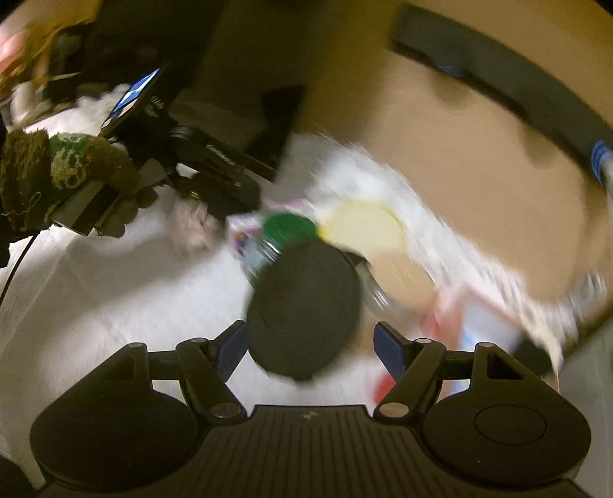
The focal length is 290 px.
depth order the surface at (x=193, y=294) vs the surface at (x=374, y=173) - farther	surface at (x=374, y=173)
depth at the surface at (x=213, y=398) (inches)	2.4
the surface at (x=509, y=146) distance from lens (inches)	11.6
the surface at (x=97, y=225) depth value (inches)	8.2
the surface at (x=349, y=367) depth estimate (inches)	10.9
